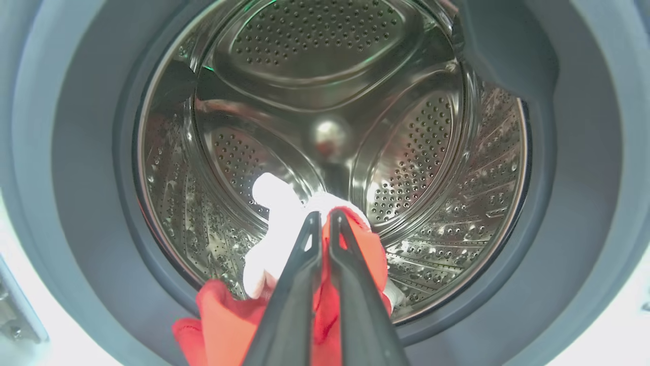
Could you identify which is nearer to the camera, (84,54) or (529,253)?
(84,54)

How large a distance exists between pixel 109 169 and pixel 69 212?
1.57 inches

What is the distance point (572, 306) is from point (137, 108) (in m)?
0.305

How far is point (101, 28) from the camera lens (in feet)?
0.345

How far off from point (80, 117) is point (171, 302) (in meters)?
0.157

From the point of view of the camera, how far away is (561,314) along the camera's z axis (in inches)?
5.41

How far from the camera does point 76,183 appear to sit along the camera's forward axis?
13.7 cm

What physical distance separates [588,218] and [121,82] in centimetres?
27.0

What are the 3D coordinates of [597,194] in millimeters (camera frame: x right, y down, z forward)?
(135, 9, 117)

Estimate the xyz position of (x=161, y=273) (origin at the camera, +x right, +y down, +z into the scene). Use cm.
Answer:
(-13.9, 8.3, 21.0)

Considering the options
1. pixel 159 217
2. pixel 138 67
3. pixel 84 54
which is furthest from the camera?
pixel 159 217

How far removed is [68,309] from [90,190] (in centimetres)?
7.4

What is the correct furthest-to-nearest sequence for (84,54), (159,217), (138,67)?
(159,217), (138,67), (84,54)

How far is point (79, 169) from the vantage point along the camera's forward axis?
0.450 feet

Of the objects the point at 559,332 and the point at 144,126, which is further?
the point at 144,126

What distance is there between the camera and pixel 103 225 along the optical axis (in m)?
0.162

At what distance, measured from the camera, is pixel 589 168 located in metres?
0.118

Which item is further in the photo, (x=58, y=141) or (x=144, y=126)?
(x=144, y=126)

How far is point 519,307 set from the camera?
0.536 feet

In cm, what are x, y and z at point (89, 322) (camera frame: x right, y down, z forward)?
(-14.8, 9.2, 14.9)

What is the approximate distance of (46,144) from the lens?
0.376 ft

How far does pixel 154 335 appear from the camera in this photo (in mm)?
176
